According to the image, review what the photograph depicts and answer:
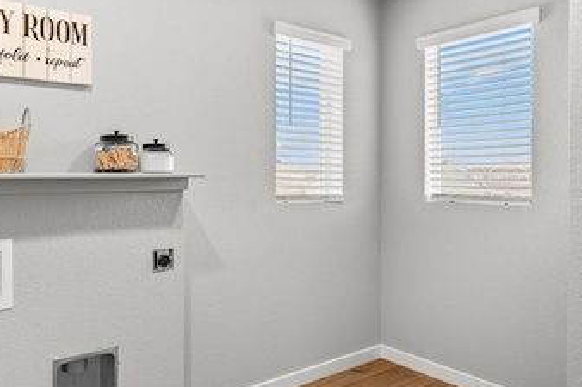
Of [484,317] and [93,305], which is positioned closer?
[93,305]

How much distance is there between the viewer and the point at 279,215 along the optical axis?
3.06 m

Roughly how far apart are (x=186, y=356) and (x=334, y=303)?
47.7 inches

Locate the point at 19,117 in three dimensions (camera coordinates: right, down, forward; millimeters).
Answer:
(-1165, -326, 1895)

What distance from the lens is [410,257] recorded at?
361 centimetres

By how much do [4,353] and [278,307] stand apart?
1.68m

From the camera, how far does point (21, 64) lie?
1.88 metres

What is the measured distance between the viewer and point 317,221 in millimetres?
3301

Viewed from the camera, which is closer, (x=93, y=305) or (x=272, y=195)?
(x=93, y=305)

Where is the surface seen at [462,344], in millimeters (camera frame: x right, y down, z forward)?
(1037, 953, 3372)

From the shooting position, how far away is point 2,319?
1.74 meters

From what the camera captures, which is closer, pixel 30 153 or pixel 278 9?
pixel 30 153

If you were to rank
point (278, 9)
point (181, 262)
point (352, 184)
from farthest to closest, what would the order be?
point (352, 184) → point (278, 9) → point (181, 262)

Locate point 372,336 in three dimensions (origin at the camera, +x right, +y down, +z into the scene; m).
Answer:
(0.56, 1.04, 3.75)

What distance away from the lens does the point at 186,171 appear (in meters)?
2.55

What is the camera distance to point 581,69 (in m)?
1.98

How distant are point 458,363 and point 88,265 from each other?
2.49 m

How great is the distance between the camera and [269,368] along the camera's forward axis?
3038 millimetres

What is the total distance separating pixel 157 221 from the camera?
2.24 m

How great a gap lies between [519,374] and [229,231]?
6.09 ft

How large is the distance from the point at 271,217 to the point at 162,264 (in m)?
0.90

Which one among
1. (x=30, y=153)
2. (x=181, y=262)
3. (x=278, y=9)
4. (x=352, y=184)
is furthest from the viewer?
(x=352, y=184)

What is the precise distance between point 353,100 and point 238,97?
1049mm
